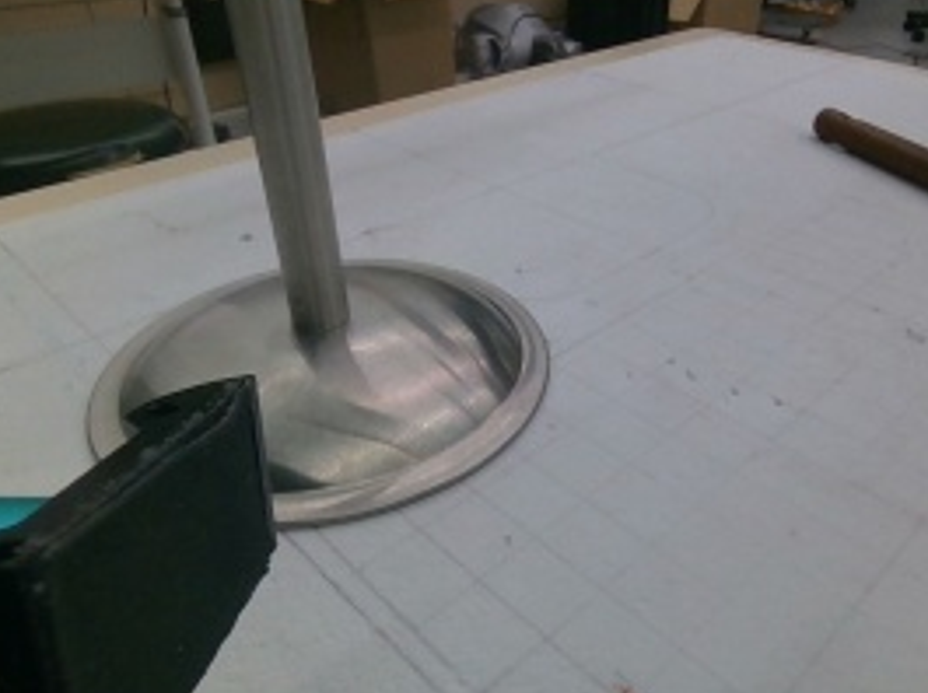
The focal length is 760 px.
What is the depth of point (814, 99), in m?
0.574
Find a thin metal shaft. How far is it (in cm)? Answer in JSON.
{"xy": [295, 113], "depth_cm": 21.7}
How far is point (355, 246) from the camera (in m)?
0.343
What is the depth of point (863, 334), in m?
0.295
